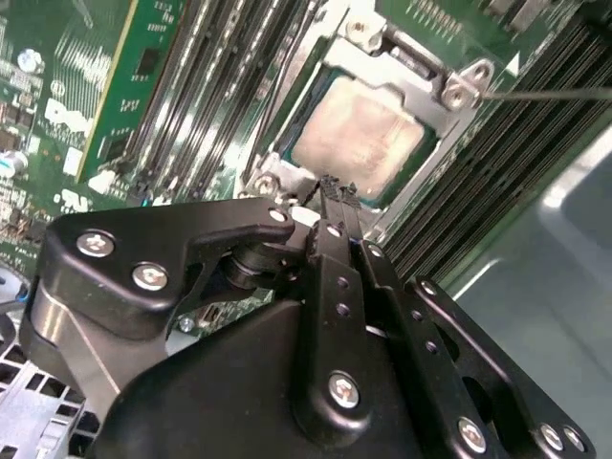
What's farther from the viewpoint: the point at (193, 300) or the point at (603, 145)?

the point at (603, 145)

